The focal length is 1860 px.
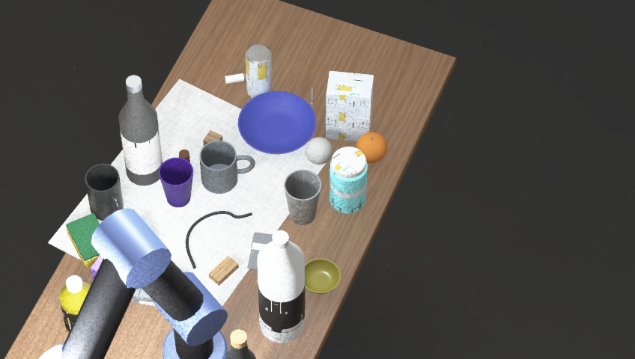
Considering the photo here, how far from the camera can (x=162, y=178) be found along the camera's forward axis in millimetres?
3711

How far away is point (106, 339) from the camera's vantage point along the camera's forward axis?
3.111m

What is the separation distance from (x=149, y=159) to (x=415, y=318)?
2.983ft

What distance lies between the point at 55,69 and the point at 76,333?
1.733 metres

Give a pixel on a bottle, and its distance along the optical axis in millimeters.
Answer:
[281,289], 3416 millimeters

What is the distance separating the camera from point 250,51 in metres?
3.815

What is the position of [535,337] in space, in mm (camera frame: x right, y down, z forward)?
(505, 366, 4302)

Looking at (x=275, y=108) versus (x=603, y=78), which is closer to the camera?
(x=275, y=108)

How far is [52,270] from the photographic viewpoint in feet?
14.430

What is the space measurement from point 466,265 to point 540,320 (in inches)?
8.72

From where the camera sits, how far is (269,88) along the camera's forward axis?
3888mm

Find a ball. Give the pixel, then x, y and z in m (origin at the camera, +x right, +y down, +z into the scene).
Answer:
[318,150], at (0.002, -0.059, 3.774)

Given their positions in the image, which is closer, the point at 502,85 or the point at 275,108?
the point at 275,108

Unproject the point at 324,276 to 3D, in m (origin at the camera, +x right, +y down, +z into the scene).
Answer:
(0.014, 0.191, 3.665)

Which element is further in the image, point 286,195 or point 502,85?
point 502,85

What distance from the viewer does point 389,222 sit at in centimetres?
447.9

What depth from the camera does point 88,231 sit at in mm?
3681

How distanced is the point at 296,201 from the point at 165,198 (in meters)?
0.293

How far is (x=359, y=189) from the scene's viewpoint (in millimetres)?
3686
